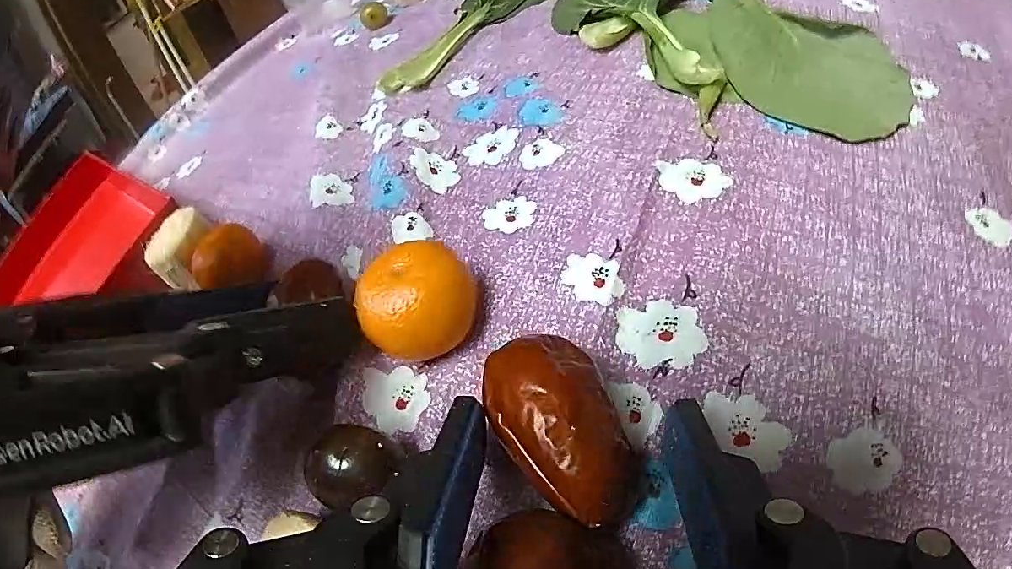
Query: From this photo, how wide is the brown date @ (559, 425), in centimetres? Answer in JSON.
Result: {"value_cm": 2.6}
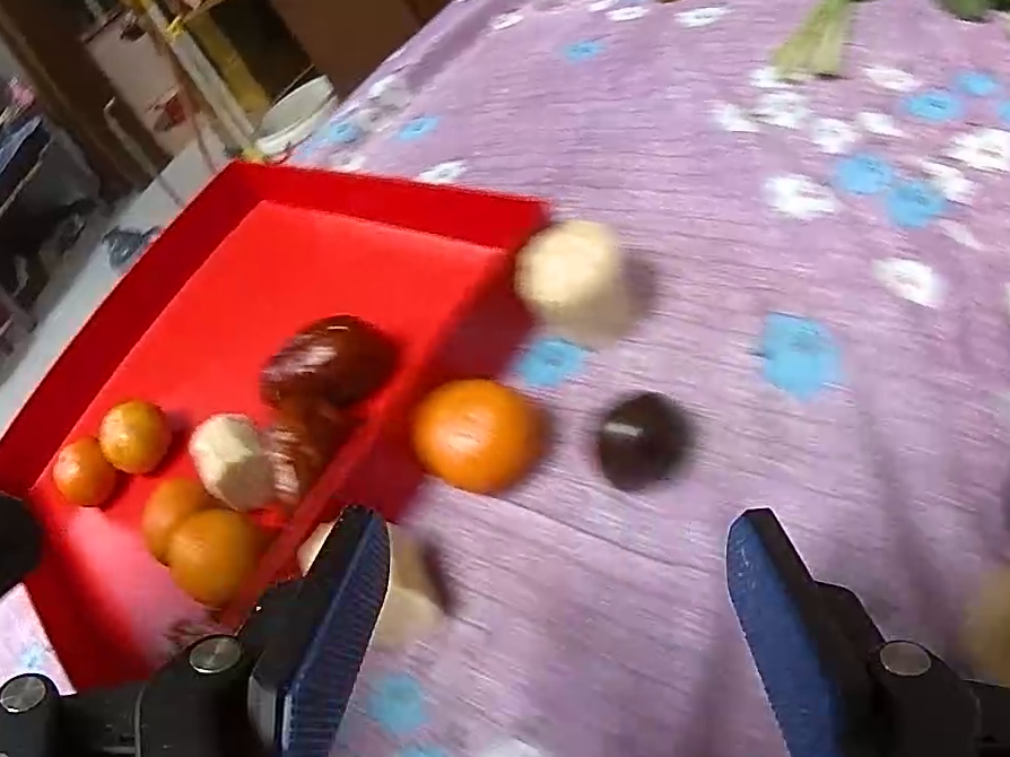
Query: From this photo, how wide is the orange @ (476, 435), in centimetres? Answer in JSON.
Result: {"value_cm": 4.1}
